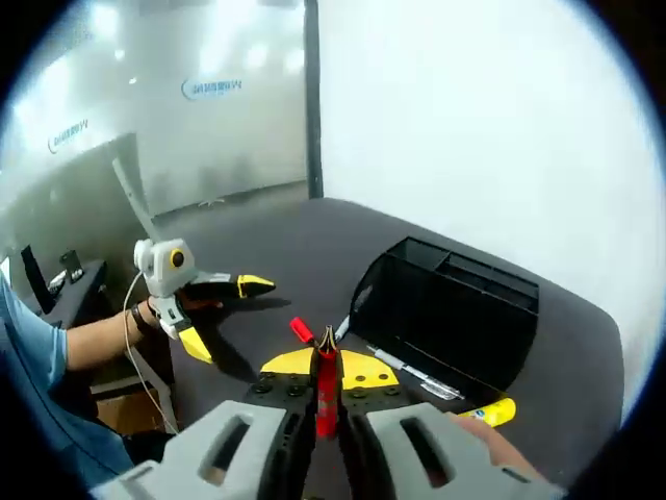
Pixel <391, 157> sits 0.65 m from the camera.
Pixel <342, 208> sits 0.82 m from the camera.
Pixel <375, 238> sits 0.57 m from the camera.
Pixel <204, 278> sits 0.30 m from the camera.
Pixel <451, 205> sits 0.54 m from the camera.
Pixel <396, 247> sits 0.31 m from the camera.
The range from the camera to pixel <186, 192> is 0.70 m.
